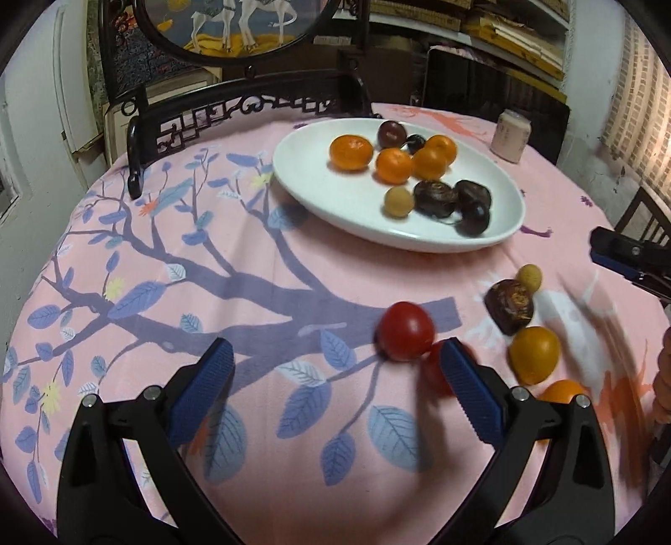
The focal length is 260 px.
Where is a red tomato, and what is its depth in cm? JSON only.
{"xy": [406, 332], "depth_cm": 12.2}
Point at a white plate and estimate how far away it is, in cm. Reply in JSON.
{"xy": [348, 201], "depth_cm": 22.2}
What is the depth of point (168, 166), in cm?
27.7
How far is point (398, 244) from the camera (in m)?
0.160
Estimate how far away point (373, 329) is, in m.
0.148
